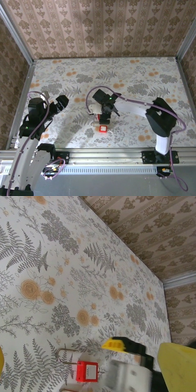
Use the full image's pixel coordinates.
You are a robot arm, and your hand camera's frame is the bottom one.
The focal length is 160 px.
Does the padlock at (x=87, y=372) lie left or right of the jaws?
The padlock at (x=87, y=372)? right.
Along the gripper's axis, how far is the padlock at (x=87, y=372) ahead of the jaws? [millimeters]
Approx. 153 mm.
